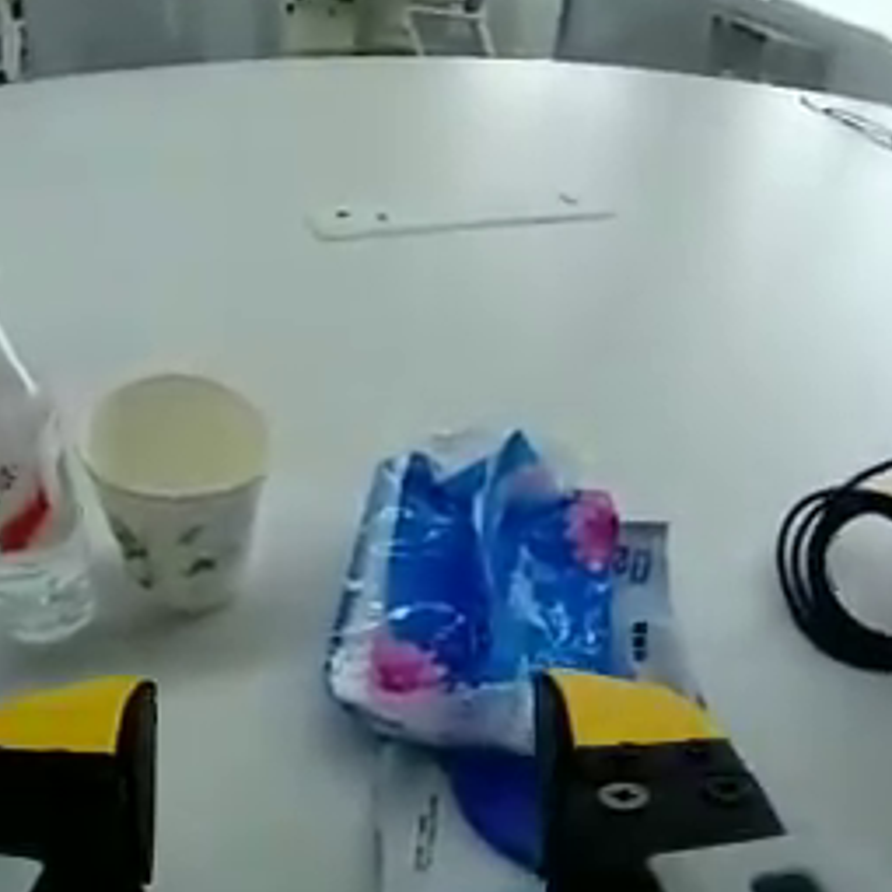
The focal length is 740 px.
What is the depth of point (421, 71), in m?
1.081
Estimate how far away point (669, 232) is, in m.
0.648
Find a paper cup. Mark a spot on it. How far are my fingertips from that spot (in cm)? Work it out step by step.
Where the fingertips would meet: at (334, 647), depth ≈ 12.4 cm
Paper cup: at (173, 446), depth ≈ 29.3 cm
Ahead = object depth - fingertip depth = 29.3 - 12.4 = 16.9 cm
Right of the fingertips ≈ -6.9 cm
Down from the fingertips ≈ -1.7 cm
Distance = sqrt(ahead^2 + right^2 + down^2) = sqrt(16.9^2 + (-6.9)^2 + (-1.7)^2) = 18.3 cm
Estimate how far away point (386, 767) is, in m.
0.234
